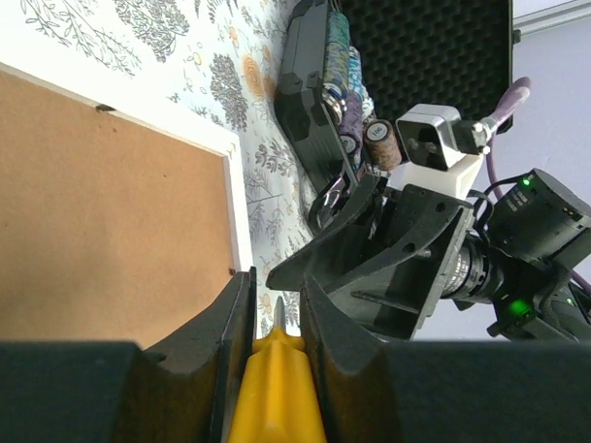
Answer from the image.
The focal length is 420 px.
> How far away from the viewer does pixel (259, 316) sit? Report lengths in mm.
Depth: 316 millimeters.
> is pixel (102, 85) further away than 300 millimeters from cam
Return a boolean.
false
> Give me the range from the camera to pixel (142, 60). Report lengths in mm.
Depth: 231 millimeters.
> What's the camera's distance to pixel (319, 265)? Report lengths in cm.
Roughly 30.4 centimeters from the viewpoint.
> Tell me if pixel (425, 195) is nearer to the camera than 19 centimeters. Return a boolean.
false
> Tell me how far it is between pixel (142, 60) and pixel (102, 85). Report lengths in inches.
Roughly 2.9 inches.
